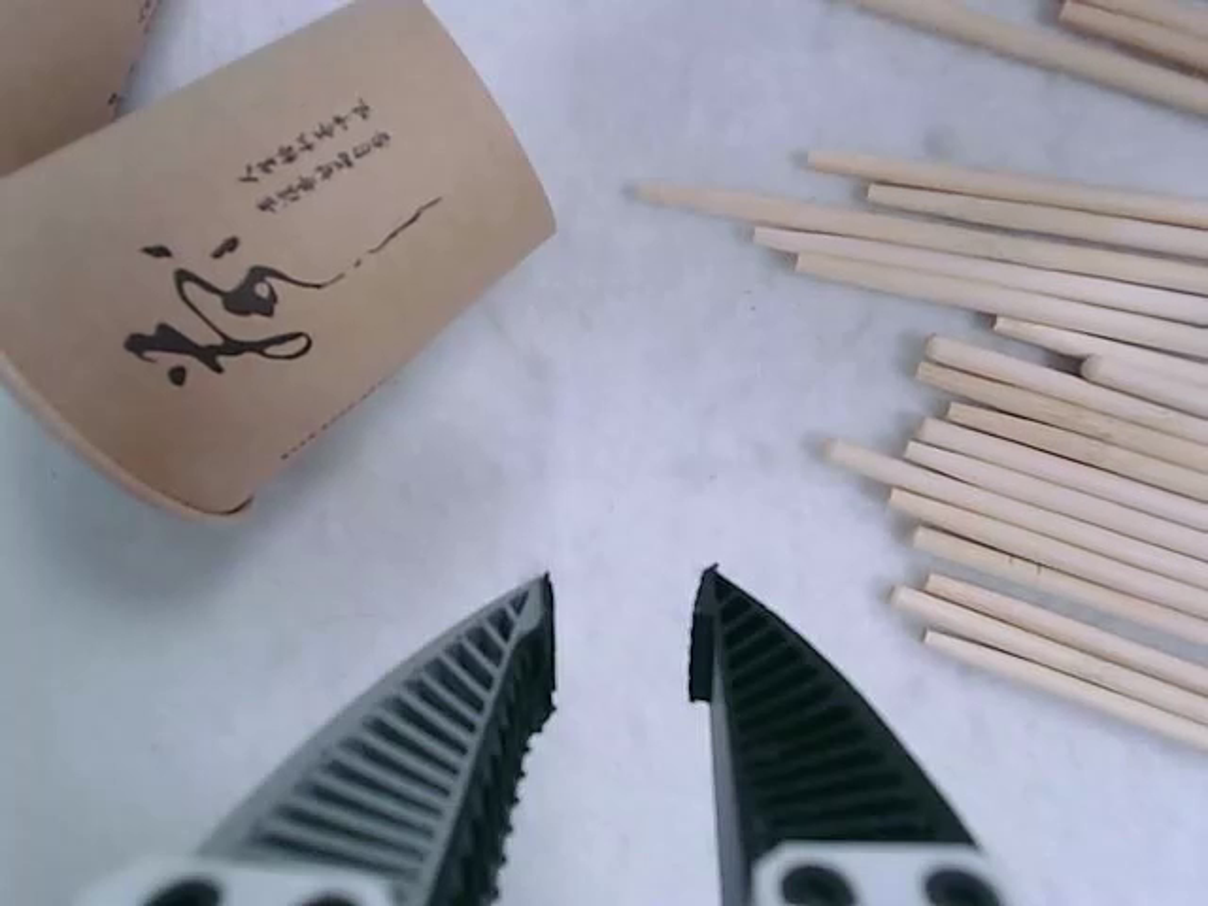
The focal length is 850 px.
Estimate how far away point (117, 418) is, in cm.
13.0
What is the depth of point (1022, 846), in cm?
17.5
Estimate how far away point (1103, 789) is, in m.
0.172
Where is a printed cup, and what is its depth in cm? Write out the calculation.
Pixel: (267, 321)
Opposite edges: (41, 412), (457, 50)
Span in the image = sqrt((457 - 41)^2 + (412 - 50)^2) = 551 px
Actual span ≈ 8.5 cm
Distance from the camera = focal length * actual span / span in the image = 850 * 8.5 / 551 = 13.1 cm
